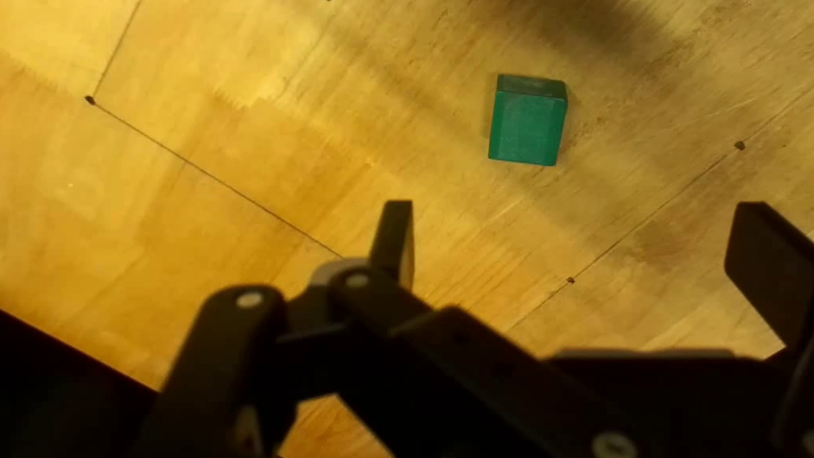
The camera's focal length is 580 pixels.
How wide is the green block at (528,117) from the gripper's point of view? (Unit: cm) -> about 3.7 centimetres
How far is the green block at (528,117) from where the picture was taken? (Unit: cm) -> about 30.5 centimetres
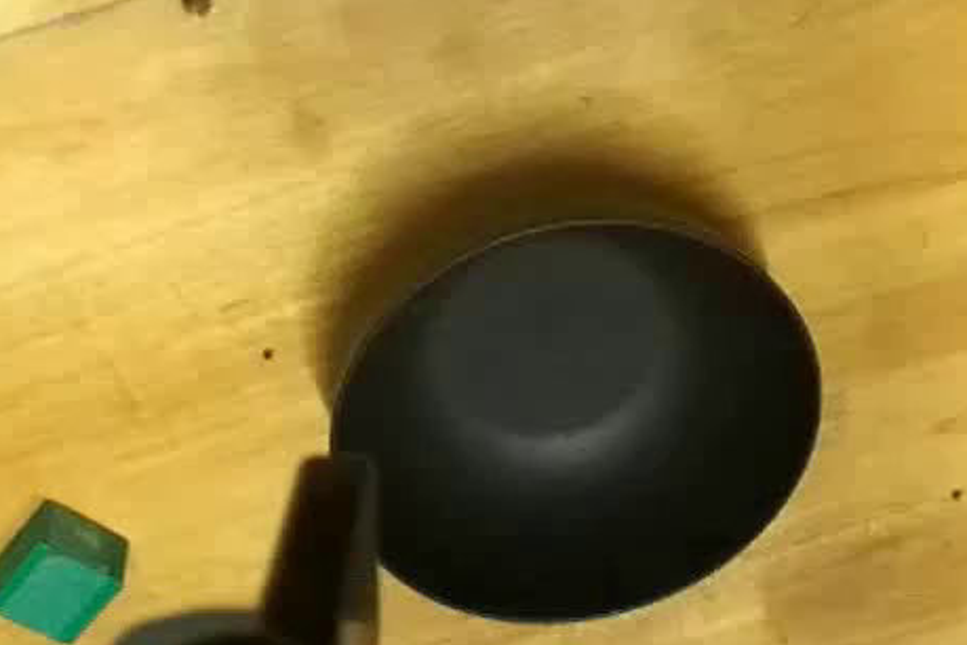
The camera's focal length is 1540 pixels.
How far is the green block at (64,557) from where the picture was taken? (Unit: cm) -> about 58.1 centimetres
